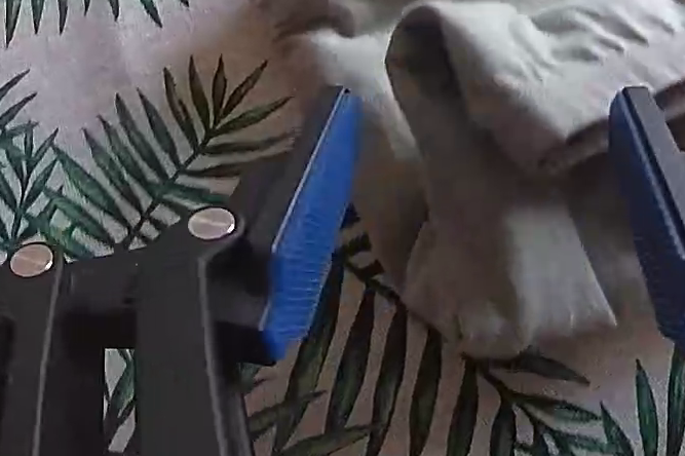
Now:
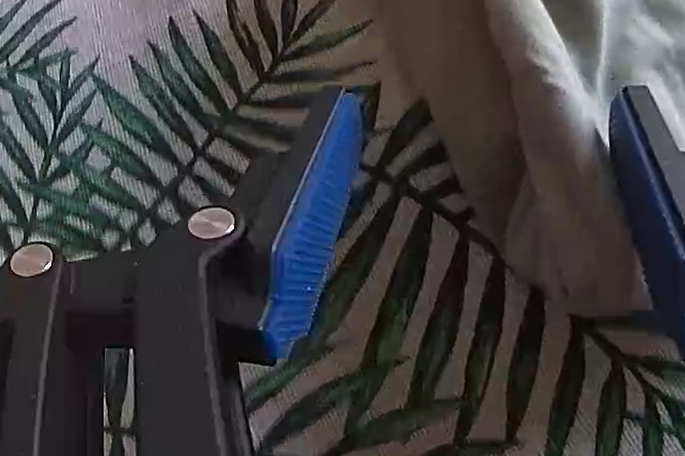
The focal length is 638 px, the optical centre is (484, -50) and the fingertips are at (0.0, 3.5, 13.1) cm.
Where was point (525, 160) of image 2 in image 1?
[428, 219]
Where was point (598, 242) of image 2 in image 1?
[498, 289]
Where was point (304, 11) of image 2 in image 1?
[232, 88]
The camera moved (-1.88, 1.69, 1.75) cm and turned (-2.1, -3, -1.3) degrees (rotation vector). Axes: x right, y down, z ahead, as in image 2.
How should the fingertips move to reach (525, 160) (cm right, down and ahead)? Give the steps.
Match in image 1: (428, 219)
Lens distortion: too large to triangulate
Estimated depth ≈ 13.1 cm
Right of the camera ≈ 0.9 cm
Down from the camera ≈ 4.5 cm
From the fingertips = (right, down, depth) − fingertips = (0.9, 4.5, 13.1) − (0.0, 3.5, 13.1) = (0.9, 1.0, 0.0) cm
Between the fingers? yes
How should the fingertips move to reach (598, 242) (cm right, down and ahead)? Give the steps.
Match in image 1: (498, 289)
Lens distortion: too large to triangulate
Estimated depth ≈ 11.0 cm
Right of the camera ≈ 2.2 cm
Down from the camera ≈ 5.5 cm
From the fingertips = (right, down, depth) − fingertips = (2.2, 5.5, 11.0) − (0.0, 3.5, 13.1) = (2.2, 2.0, -2.1) cm
Between the fingers? maybe
